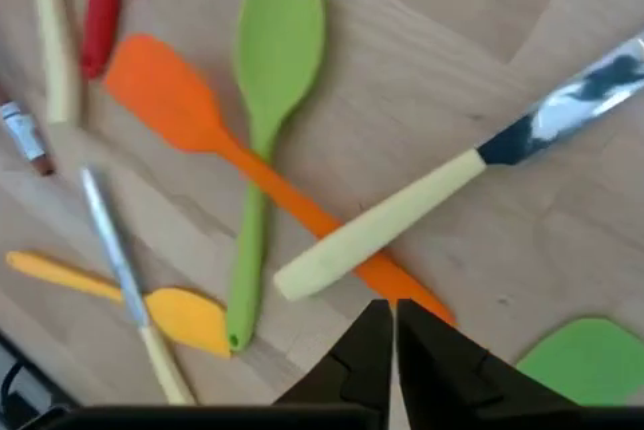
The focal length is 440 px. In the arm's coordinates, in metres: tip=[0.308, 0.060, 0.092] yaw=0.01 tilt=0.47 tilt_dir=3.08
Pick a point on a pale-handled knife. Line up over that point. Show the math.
Pale-handled knife: pixel (479, 158)
Going straight down, the gripper lands at: (469, 223)
Offset right in the image ~ 0.003 m
Offset up in the image ~ 0.030 m
Image right, in the arm's axes = (cos(yaw), sin(yaw)) = (cos(0.01), sin(0.01)) = (1.000, 0.010)
Image up, in the arm's axes = (-sin(yaw), cos(yaw)) = (-0.010, 1.000)
Move = offset right * image right + offset up * image up = 0.003 * (1.000, 0.010) + 0.030 * (-0.010, 1.000) = (0.003, 0.030) m
New position = tip + move = (0.308, 0.060) + (0.003, 0.030) = (0.311, 0.090) m
Distance to move = sqrt(0.003**2 + 0.030**2) = 0.030 m
Lined up before the move (within 0.02 m)? 0.030 >= 0.02, so no
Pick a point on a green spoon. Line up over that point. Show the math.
Green spoon: pixel (268, 119)
Going straight down, the gripper lands at: (469, 223)
Offset right in the image ~ -0.092 m
Offset up in the image ~ 0.042 m
Image right, in the arm's axes = (cos(yaw), sin(yaw)) = (cos(0.01), sin(0.01)) = (1.000, 0.010)
Image up, in the arm's axes = (-sin(yaw), cos(yaw)) = (-0.010, 1.000)
Move = offset right * image right + offset up * image up = -0.092 * (1.000, 0.010) + 0.042 * (-0.010, 1.000) = (-0.092, 0.041) m
New position = tip + move = (0.308, 0.060) + (-0.092, 0.041) = (0.216, 0.101) m
Distance to move = sqrt((-0.092)**2 + 0.041**2) = 0.101 m
Lined up before the move (within 0.02 m)? 0.101 >= 0.02, so no
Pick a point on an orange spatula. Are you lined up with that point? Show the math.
Orange spatula: pixel (206, 113)
Going straight down, the gripper lands at: (469, 223)
Offset right in the image ~ -0.118 m
Offset up in the image ~ 0.045 m
Image right, in the arm's axes = (cos(yaw), sin(yaw)) = (cos(0.01), sin(0.01)) = (1.000, 0.010)
Image up, in the arm's axes = (-sin(yaw), cos(yaw)) = (-0.010, 1.000)
Move = offset right * image right + offset up * image up = -0.118 * (1.000, 0.010) + 0.045 * (-0.010, 1.000) = (-0.118, 0.044) m
New position = tip + move = (0.308, 0.060) + (-0.118, 0.044) = (0.190, 0.104) m
Distance to move = sqrt((-0.118)**2 + 0.044**2) = 0.126 m
Lined up (within 0.02 m)? 0.126 >= 0.02, so no
